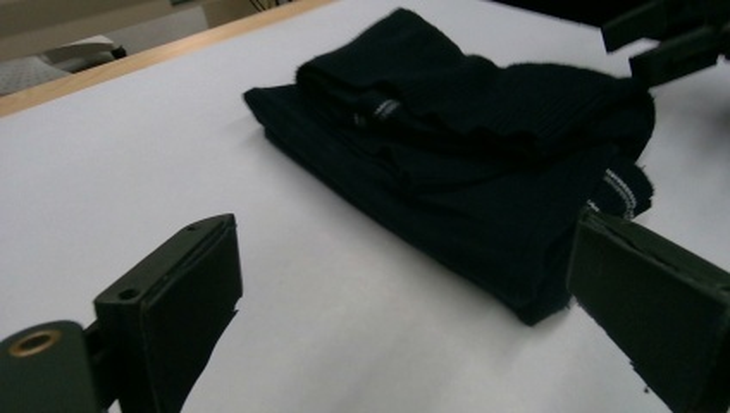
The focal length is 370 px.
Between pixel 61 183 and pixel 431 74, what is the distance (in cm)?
26.8

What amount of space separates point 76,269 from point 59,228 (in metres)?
0.040

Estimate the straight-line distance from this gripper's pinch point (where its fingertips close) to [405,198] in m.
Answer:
0.090

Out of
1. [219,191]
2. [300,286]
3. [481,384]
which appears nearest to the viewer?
[481,384]

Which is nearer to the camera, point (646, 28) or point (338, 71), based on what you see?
point (338, 71)

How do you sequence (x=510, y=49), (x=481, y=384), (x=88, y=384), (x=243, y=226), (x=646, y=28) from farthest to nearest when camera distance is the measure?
1. (x=510, y=49)
2. (x=646, y=28)
3. (x=243, y=226)
4. (x=481, y=384)
5. (x=88, y=384)

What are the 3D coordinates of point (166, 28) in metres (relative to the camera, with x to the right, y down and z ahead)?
(-1.030, -0.925, 1.926)

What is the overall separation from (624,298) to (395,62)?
240 mm

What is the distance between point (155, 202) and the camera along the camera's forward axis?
241 mm

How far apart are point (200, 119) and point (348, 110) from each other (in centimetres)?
13.6

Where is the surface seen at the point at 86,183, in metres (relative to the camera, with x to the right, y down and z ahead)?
(-0.191, -0.015, 0.255)

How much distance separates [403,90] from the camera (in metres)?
0.242

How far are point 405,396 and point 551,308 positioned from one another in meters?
0.077

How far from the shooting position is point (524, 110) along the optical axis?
0.214m

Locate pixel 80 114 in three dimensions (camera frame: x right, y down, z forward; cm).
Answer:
(-24.3, -7.8, 31.7)

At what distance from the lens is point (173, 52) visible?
0.445 meters

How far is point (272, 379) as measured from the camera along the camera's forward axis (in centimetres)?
16.3

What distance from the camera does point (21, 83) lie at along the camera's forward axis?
136.3 cm

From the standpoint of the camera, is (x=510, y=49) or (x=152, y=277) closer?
(x=152, y=277)

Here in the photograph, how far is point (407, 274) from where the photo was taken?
200 millimetres

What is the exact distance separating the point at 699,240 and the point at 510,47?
26.7 cm

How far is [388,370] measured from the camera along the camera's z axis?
0.540 ft

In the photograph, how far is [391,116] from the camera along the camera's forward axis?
0.235 meters

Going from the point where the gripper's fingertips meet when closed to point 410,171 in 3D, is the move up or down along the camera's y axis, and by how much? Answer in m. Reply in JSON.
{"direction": "up", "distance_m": 0.025}

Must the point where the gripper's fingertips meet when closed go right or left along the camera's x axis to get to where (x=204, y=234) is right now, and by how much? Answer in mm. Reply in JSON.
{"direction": "left", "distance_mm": 45}

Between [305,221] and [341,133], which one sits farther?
[341,133]

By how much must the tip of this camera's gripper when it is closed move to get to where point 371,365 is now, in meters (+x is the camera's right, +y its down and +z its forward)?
(-0.007, 0.065, 0.054)
